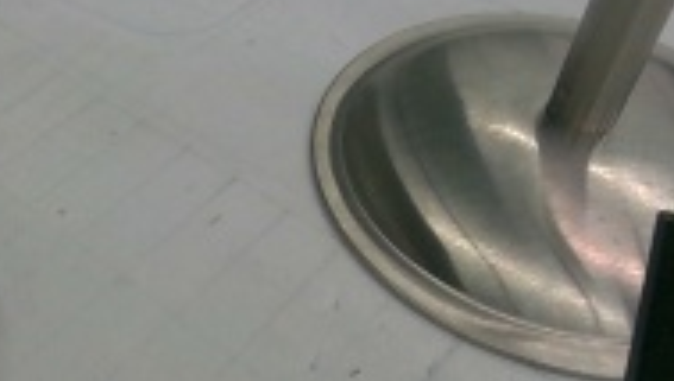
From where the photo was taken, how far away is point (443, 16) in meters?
0.30

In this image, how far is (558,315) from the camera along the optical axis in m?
0.20

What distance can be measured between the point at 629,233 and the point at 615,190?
0.01m

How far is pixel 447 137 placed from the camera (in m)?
0.24

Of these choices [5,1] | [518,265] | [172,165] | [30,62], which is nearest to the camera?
[518,265]

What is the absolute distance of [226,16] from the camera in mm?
288

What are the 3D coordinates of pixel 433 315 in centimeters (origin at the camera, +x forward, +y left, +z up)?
(20.2, -2.3, -3.1)

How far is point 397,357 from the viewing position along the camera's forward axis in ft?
0.64

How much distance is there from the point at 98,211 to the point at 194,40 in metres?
0.09

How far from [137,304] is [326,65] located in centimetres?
11.5

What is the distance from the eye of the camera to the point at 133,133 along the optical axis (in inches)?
9.46

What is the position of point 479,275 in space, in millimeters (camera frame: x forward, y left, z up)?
(208, -35, -22)

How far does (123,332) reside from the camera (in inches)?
7.46

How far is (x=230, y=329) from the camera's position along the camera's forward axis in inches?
7.64

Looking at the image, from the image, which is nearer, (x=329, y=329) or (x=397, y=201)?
(x=329, y=329)

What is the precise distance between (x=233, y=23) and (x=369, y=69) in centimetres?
5.5

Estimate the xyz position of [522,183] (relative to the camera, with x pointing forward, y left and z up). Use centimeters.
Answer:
(22.9, -5.0, 0.2)

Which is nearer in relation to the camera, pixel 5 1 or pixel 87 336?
pixel 87 336

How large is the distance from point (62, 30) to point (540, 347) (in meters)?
0.19

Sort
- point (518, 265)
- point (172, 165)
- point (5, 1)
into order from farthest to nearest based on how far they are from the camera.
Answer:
point (5, 1)
point (172, 165)
point (518, 265)

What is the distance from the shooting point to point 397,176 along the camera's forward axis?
0.23m

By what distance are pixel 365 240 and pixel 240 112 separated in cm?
6.5
